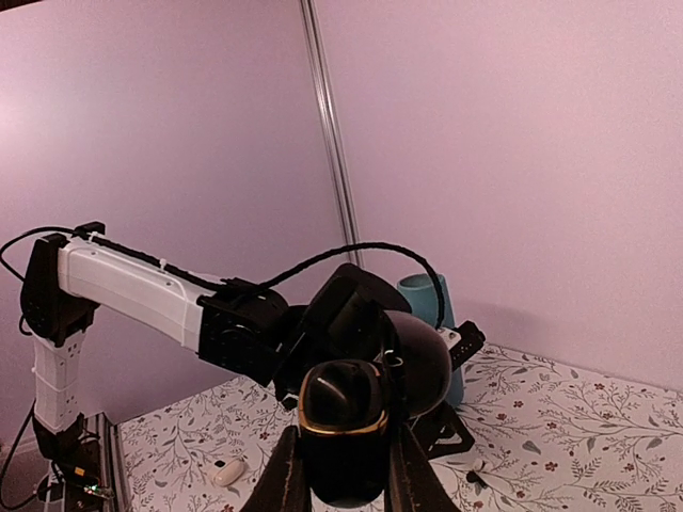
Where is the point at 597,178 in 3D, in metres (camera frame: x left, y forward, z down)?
(-0.378, 0.443, -0.112)

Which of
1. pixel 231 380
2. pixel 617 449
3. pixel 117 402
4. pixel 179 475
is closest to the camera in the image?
pixel 617 449

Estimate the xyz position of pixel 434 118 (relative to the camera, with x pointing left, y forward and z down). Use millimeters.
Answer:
(-179, 665, -265)

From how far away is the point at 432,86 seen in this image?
64.4 centimetres

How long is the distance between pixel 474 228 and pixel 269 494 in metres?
0.667

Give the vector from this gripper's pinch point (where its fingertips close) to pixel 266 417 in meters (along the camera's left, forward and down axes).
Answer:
(0.139, 0.504, 0.240)

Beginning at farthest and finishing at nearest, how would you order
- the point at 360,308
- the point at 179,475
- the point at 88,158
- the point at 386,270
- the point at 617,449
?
the point at 386,270 → the point at 88,158 → the point at 179,475 → the point at 617,449 → the point at 360,308

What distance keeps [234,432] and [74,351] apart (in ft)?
1.027

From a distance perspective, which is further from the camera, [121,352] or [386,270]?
[386,270]

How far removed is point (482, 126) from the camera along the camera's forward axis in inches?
23.01

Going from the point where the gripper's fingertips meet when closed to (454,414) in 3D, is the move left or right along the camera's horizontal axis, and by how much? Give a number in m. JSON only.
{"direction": "right", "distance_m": 0.101}

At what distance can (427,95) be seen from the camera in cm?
66.0

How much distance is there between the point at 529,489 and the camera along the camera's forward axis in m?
0.335

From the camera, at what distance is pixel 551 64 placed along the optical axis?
0.443 metres

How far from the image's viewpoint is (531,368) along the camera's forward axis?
0.571m

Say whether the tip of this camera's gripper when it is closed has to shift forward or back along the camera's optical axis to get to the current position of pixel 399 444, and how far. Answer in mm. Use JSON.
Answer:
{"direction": "back", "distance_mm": 17}

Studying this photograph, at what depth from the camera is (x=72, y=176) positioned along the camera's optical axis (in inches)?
22.95

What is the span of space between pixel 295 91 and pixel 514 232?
62.5cm

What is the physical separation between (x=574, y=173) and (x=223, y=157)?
699 mm

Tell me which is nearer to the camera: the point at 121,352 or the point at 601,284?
the point at 601,284

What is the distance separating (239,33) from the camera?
0.750m

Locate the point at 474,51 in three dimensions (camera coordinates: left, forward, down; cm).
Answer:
(-23.1, 54.5, -35.6)

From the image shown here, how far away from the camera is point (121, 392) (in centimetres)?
66.6

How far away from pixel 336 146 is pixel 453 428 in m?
0.765

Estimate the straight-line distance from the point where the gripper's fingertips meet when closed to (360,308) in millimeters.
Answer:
176

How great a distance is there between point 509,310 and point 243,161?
2.145 feet

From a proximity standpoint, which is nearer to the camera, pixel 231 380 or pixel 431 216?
pixel 431 216
